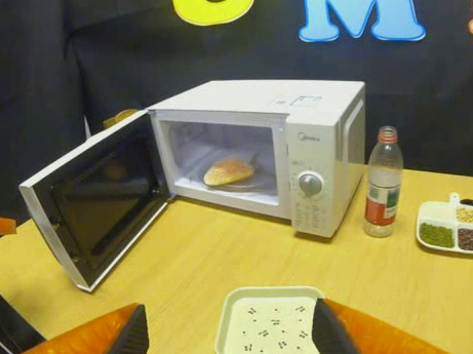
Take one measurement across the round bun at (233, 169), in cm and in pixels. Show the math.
Actual span ≈ 11.5 cm
Opposite edges: (203, 176), (252, 166)
Apparent span = √((252 - 203)² + (176 - 166)²) = 50 px
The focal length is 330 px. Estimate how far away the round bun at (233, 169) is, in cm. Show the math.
Distance = focal length × actual span / apparent span = 330 × 11.5 / 50 = 75.9 cm
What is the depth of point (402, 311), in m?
0.38
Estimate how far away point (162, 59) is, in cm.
99.0
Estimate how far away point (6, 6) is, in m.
0.87
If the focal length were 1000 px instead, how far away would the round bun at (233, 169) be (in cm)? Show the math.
Distance = focal length × actual span / apparent span = 1000 × 11.5 / 50 = 230.0 cm
